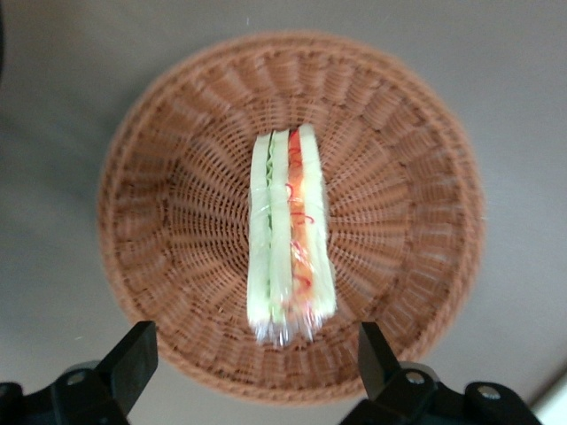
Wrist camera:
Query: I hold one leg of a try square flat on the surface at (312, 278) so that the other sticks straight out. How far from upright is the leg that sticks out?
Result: 41 deg
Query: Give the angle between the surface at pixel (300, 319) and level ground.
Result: 4 deg
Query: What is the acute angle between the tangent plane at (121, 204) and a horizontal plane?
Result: 56 deg
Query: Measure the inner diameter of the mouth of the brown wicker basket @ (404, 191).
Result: 0.272 meters
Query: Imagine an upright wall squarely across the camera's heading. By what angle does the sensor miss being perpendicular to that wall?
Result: 11 deg
